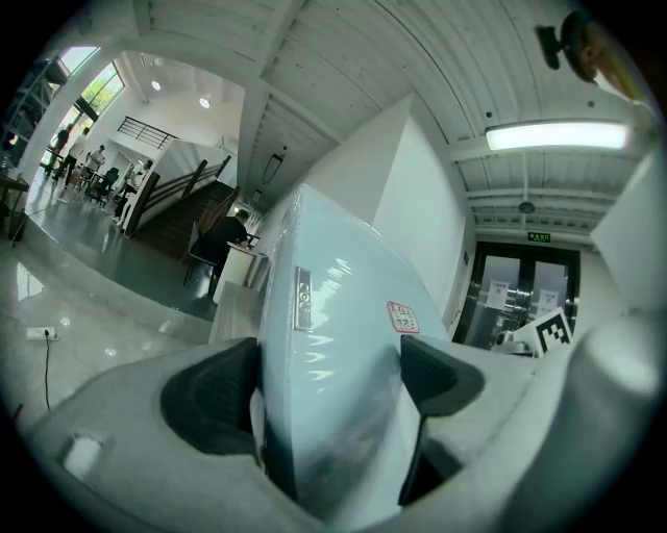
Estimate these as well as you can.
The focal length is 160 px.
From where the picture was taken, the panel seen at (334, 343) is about 0.071 m away.
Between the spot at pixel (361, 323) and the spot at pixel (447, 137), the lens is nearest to the spot at pixel (361, 323).
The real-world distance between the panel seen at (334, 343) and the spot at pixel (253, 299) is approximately 1.277 m.
